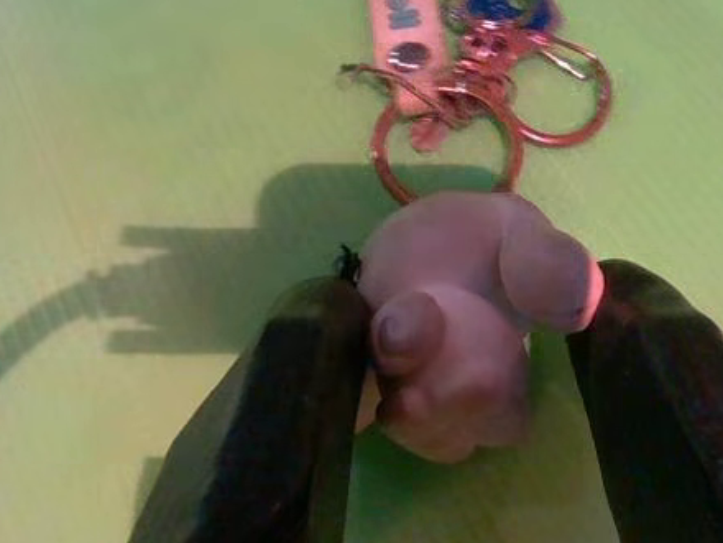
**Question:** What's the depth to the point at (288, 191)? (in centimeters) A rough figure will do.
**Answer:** 13 centimeters

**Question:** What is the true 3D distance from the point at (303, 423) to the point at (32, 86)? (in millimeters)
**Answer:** 109 millimeters

